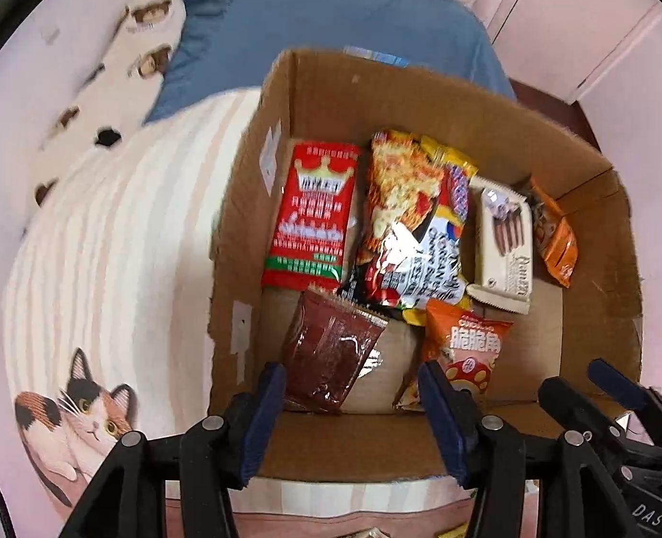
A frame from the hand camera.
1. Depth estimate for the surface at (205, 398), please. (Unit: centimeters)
19.4
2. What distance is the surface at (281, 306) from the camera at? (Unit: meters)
0.208
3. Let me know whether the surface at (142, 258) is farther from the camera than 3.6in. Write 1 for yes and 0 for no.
1
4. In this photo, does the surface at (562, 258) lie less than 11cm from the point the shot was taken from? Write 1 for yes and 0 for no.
0
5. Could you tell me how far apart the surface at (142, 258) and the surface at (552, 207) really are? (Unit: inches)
14.3
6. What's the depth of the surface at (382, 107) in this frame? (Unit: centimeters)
19.3
